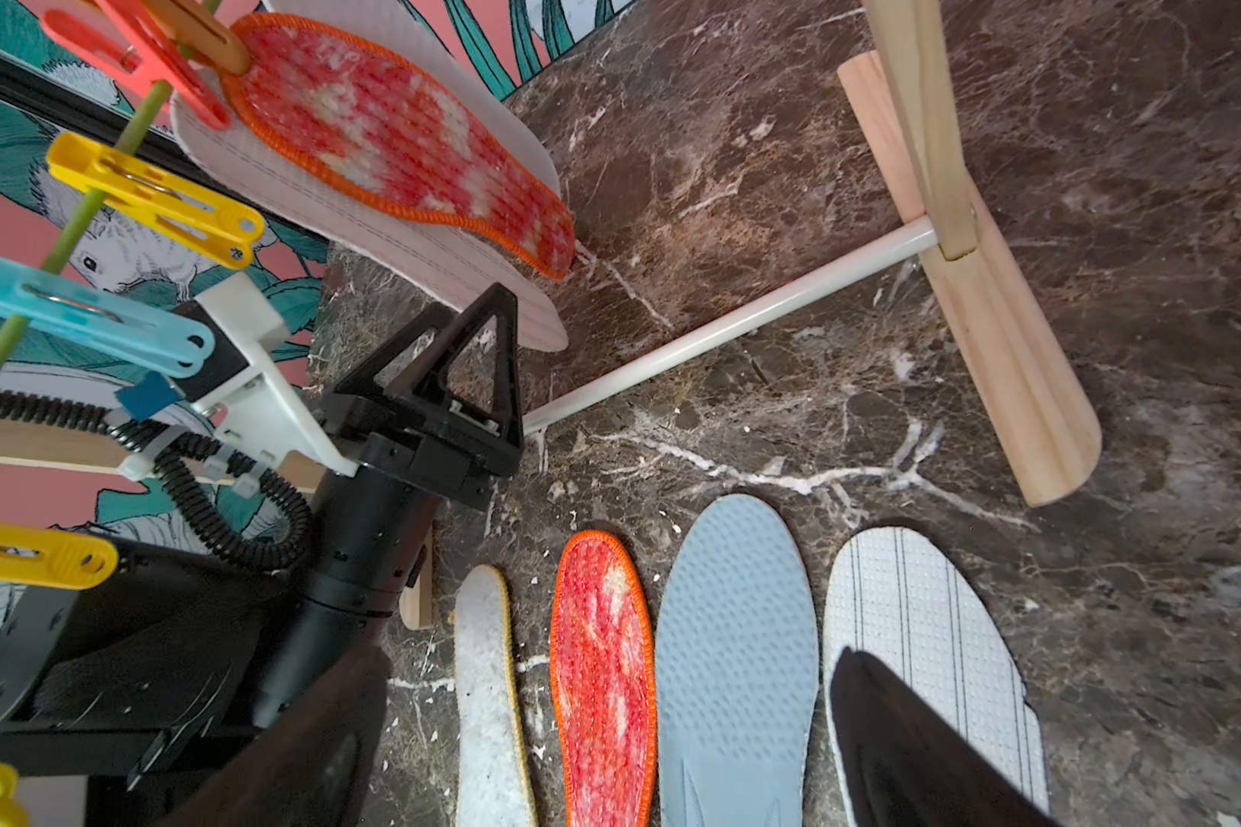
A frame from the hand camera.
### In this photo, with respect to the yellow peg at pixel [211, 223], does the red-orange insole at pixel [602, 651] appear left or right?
right

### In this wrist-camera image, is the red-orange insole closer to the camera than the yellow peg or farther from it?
farther

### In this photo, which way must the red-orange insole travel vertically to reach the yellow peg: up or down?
up

